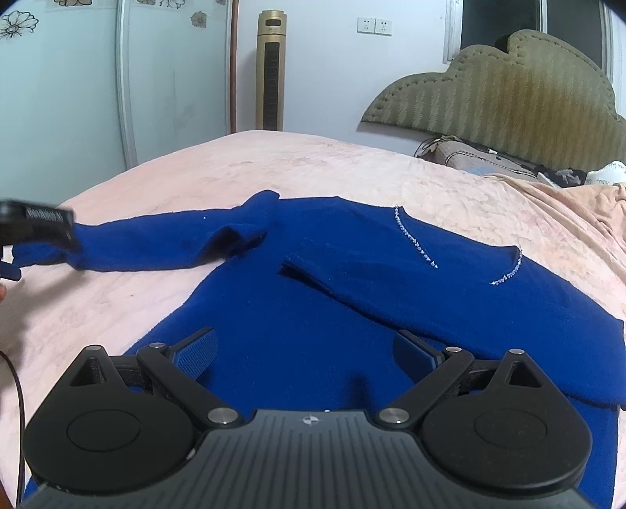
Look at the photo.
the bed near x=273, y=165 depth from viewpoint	0.531 meters
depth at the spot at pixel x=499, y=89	1.012 meters
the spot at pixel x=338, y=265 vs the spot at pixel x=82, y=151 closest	The spot at pixel x=338, y=265
